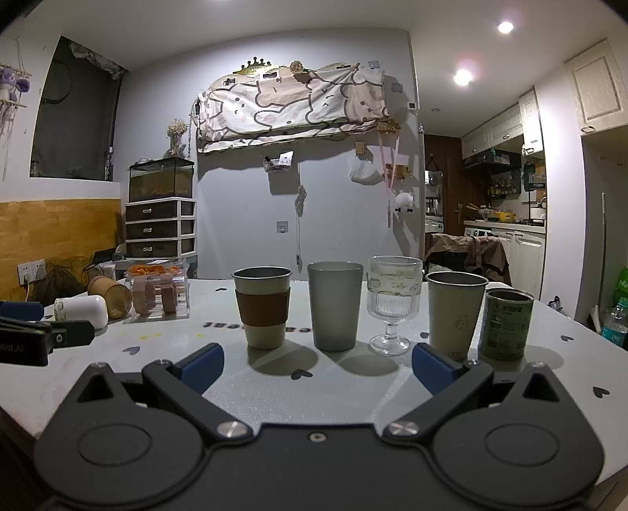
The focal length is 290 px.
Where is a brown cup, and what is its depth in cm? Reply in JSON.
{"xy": [116, 295], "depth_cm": 46.0}
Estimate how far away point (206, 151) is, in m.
1.298
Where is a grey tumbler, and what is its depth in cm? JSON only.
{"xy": [334, 282], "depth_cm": 35.7}
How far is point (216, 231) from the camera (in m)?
1.411
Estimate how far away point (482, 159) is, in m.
2.585
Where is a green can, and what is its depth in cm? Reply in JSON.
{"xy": [506, 316], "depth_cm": 31.2}
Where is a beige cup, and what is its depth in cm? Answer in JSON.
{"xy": [262, 288], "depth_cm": 36.1}
